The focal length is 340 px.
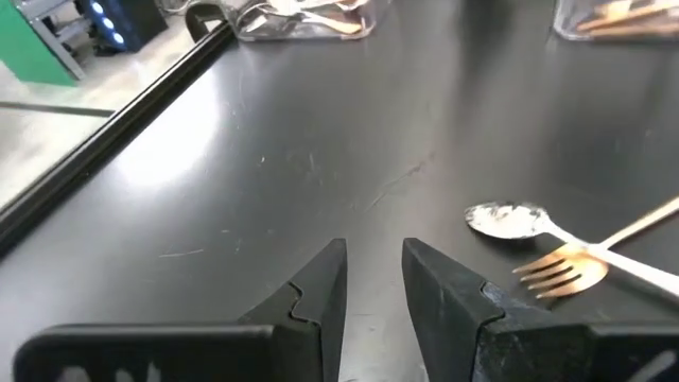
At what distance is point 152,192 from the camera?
33.5 cm

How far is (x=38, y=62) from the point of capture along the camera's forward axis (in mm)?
2672

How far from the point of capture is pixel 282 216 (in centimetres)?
27.8

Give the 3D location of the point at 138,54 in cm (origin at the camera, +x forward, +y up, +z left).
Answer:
(284.5, 116.9, 171.0)

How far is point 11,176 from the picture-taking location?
6.642ft

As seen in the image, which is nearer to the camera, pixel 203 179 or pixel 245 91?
pixel 203 179

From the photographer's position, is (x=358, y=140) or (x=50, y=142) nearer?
(x=358, y=140)

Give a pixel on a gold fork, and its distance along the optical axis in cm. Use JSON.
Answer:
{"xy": [561, 273], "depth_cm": 20.2}

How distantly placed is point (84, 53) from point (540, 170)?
394.1cm

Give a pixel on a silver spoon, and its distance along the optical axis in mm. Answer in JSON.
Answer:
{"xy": [509, 221], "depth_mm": 227}

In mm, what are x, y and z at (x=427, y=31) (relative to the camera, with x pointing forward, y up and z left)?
(427, 204, -105)

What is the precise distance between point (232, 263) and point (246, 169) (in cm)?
10.4

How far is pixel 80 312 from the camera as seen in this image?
25.9 cm

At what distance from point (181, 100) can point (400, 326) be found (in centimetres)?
39.6

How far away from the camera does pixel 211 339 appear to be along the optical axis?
35mm

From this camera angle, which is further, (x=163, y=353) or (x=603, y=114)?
(x=603, y=114)

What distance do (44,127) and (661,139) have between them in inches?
123.93

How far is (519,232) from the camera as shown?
0.716 ft

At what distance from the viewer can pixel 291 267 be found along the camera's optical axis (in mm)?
245
